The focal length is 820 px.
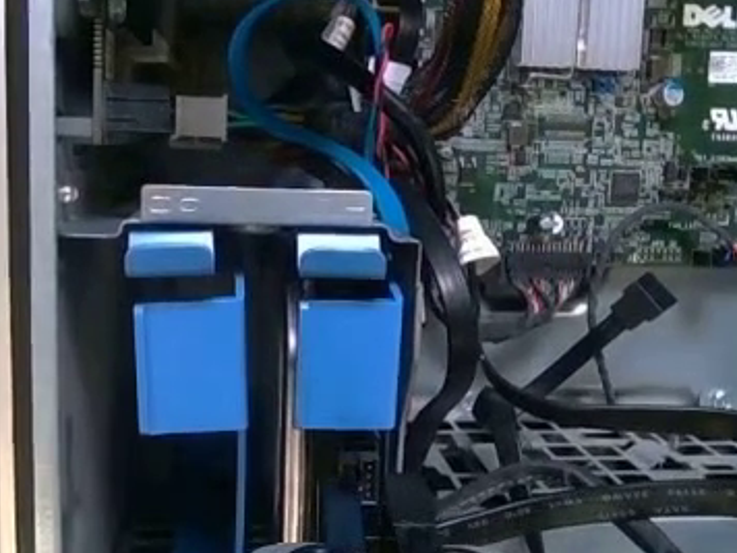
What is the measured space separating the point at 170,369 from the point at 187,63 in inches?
3.94

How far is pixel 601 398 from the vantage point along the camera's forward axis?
1.069 ft

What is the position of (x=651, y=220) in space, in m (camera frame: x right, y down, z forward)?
(0.105, -0.021, 0.313)

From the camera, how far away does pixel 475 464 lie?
0.28 meters

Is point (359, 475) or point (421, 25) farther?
point (421, 25)

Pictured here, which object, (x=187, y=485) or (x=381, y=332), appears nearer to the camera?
(x=381, y=332)

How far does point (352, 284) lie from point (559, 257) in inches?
6.33

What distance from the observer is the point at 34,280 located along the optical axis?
0.14 m

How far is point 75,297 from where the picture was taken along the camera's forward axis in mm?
151

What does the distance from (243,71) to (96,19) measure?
0.06 m

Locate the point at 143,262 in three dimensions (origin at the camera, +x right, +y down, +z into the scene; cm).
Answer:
(-4.1, -0.3, 14.7)

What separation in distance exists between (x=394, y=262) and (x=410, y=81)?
0.09 metres

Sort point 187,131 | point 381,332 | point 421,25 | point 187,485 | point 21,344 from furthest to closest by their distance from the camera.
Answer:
1. point 187,485
2. point 421,25
3. point 187,131
4. point 381,332
5. point 21,344

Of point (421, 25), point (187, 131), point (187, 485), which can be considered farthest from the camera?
point (187, 485)

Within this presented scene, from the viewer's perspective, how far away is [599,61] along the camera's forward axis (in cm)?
29.1

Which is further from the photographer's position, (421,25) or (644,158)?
(644,158)

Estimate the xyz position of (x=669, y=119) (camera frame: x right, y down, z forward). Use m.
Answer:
(0.110, -0.058, 0.307)

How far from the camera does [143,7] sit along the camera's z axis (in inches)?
6.83

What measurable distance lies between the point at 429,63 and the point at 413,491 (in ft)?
0.41

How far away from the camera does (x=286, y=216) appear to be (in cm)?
15.5

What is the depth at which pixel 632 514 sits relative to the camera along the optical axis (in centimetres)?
18.9

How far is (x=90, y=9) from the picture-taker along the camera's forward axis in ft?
0.52

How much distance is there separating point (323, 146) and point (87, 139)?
6.6 centimetres
